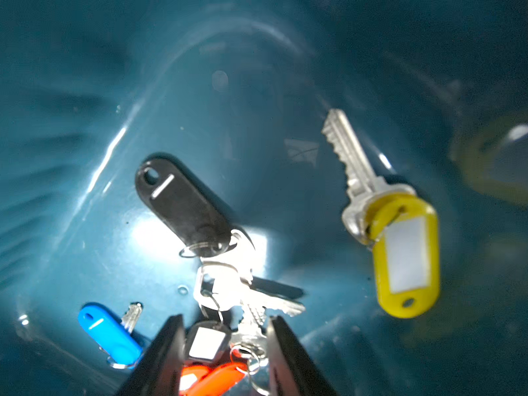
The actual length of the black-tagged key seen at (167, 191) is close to 2 inches.
